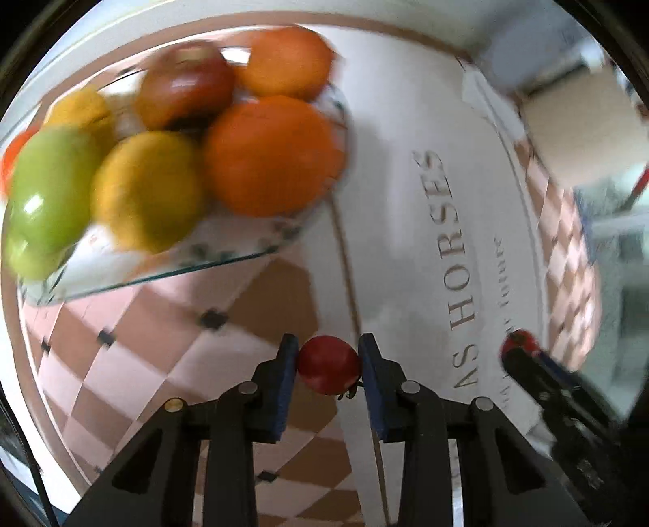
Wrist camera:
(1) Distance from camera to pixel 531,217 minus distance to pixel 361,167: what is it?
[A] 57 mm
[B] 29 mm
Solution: [A]
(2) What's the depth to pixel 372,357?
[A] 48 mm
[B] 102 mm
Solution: [B]
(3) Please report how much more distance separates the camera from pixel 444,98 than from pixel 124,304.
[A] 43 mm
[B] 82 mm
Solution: [B]
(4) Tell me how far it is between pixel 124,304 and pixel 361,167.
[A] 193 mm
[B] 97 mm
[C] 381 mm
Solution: [A]
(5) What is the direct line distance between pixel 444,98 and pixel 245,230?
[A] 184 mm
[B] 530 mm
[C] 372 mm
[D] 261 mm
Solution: [D]
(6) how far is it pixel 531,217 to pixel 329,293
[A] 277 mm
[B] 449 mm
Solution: [A]
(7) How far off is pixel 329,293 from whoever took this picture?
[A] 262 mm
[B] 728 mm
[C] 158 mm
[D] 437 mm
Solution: [C]
